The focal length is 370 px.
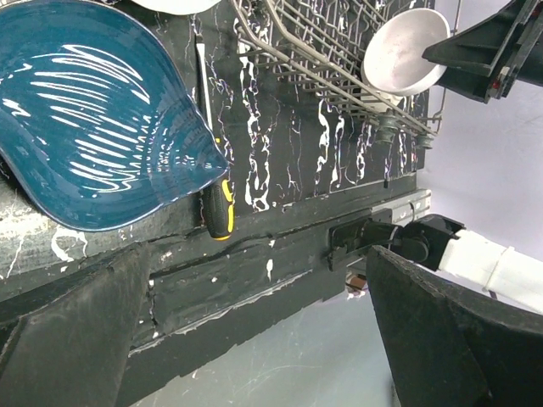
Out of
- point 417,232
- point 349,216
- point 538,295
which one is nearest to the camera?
point 538,295

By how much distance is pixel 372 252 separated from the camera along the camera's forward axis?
0.482 feet

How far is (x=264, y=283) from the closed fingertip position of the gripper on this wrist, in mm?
331

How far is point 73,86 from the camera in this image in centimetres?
26.0

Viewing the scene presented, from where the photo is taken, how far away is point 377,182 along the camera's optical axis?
2.191 ft

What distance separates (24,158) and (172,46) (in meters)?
0.16

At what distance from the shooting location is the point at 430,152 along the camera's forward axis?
80.9 cm

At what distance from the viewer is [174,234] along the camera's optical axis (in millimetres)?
363

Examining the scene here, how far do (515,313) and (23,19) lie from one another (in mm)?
285

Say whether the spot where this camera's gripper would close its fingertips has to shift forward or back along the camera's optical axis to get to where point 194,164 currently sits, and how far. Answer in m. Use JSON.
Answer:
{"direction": "forward", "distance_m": 0.186}

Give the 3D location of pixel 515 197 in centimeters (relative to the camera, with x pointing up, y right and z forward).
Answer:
(1.2, 46.9, 71.0)

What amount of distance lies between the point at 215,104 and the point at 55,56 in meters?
0.16

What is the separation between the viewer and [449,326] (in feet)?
0.28

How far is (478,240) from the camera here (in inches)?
19.66

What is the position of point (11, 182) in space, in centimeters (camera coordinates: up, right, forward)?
(1.5, -18.4, 25.2)

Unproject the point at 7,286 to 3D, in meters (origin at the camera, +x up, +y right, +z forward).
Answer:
(-0.060, -0.192, 0.259)

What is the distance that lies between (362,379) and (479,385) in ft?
2.41

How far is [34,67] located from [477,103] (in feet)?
2.47

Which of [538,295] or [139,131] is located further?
[538,295]

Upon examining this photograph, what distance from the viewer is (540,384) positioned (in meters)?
0.06

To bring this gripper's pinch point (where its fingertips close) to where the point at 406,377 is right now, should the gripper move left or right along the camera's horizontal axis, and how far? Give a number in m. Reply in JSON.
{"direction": "right", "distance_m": 0.047}

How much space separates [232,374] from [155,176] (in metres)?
0.27

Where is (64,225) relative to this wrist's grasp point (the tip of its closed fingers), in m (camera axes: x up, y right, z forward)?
(0.004, -0.139, 0.103)

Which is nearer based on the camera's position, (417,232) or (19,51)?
(19,51)

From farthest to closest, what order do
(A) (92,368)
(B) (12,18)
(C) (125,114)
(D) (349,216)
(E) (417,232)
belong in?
(D) (349,216)
(E) (417,232)
(C) (125,114)
(B) (12,18)
(A) (92,368)

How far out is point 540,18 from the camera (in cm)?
38.5
